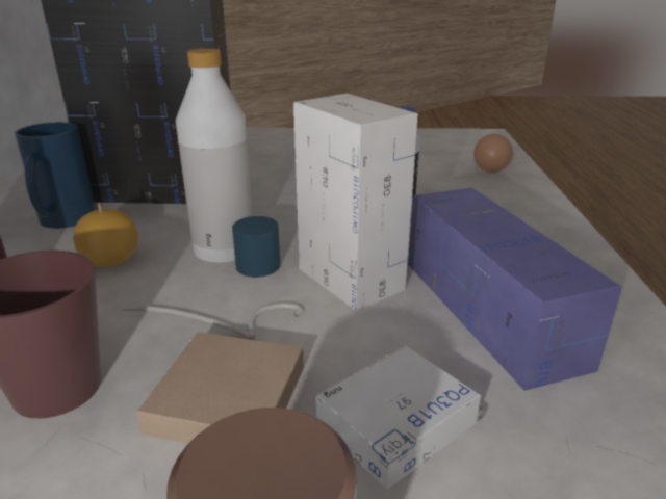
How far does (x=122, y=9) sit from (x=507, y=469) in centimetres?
59.7

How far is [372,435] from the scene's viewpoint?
341 millimetres

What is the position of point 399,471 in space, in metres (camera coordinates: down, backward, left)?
(0.135, -0.337, -0.040)

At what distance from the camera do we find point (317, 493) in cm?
20.7

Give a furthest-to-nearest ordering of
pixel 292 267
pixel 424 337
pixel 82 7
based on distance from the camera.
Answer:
pixel 82 7 → pixel 292 267 → pixel 424 337

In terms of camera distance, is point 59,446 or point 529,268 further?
point 529,268

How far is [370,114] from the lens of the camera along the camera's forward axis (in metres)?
0.453

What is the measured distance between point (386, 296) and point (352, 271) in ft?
0.171

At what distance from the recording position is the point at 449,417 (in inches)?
13.95

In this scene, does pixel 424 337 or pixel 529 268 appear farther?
pixel 424 337

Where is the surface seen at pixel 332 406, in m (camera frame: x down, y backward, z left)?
(0.103, -0.362, 0.000)

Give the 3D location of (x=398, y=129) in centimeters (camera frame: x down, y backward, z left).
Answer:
(-9.8, -45.1, -5.3)

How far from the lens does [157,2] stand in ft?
2.010

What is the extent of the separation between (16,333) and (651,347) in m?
0.477

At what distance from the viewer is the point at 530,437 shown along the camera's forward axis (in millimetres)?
374

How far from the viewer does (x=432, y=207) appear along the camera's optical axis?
51.9 centimetres

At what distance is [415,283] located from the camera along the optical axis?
550 millimetres

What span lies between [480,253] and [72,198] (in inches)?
18.88

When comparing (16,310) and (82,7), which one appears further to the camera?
(82,7)

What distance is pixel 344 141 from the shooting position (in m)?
0.448

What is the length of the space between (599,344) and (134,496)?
0.340m

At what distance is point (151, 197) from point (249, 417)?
0.542 m

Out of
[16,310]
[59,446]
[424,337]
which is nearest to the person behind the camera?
[59,446]
